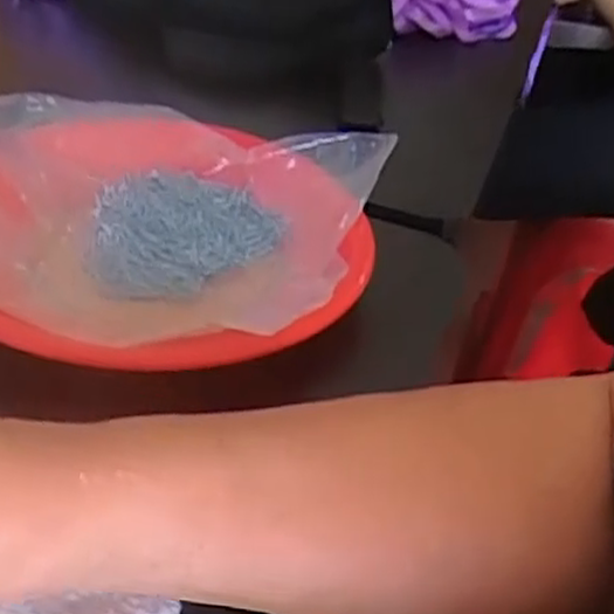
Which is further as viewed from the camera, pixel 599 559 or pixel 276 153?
pixel 276 153

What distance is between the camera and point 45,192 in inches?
18.52

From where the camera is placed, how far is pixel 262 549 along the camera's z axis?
0.853 feet

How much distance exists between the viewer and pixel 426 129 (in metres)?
0.676

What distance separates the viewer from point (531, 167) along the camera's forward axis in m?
1.194

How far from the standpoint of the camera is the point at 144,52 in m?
0.684

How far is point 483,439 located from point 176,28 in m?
0.463

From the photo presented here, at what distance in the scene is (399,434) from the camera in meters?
0.293

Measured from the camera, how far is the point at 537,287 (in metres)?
1.425

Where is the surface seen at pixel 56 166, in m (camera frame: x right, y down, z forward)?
(-0.138, -0.077, 0.484)

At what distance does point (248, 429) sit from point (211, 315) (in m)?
0.164

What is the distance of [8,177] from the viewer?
45.8 cm

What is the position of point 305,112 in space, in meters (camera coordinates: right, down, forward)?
(-0.001, -0.148, 0.679)

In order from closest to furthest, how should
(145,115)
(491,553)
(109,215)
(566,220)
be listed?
(491,553)
(109,215)
(145,115)
(566,220)

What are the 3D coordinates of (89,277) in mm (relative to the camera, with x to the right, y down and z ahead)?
(-109, -15, 440)

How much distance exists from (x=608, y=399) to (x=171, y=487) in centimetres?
17.9

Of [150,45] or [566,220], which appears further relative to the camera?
[566,220]

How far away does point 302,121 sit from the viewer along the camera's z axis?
2.252ft

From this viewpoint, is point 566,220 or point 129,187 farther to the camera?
point 566,220

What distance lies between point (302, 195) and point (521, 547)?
26.8 centimetres

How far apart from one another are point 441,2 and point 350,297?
50.0 cm

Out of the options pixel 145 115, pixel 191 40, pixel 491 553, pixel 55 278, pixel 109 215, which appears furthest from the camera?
pixel 191 40

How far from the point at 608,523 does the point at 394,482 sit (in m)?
0.087
